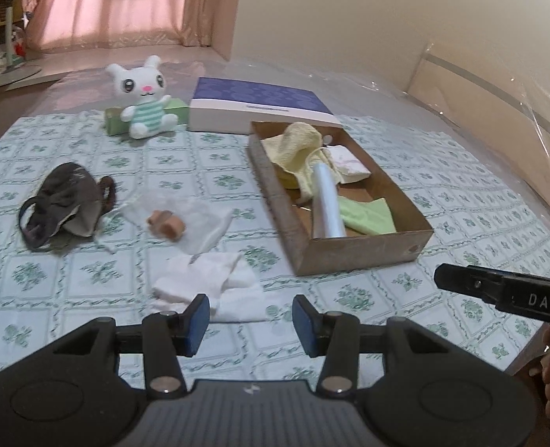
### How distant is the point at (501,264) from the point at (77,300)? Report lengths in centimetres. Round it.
73 cm

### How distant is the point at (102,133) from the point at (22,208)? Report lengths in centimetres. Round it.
32 cm

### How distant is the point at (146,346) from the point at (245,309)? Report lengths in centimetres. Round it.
24 cm

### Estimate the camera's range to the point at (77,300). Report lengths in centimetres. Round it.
26 cm

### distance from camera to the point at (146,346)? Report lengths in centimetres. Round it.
7 cm

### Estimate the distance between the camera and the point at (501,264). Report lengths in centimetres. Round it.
48 cm

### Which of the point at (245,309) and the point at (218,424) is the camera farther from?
the point at (245,309)

